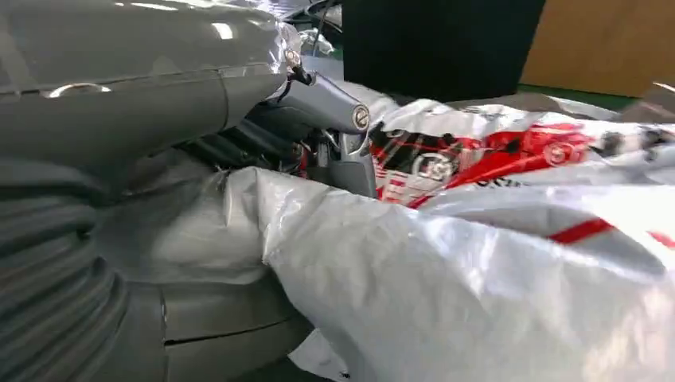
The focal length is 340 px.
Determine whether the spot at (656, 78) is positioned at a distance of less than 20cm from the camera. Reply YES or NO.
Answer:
NO
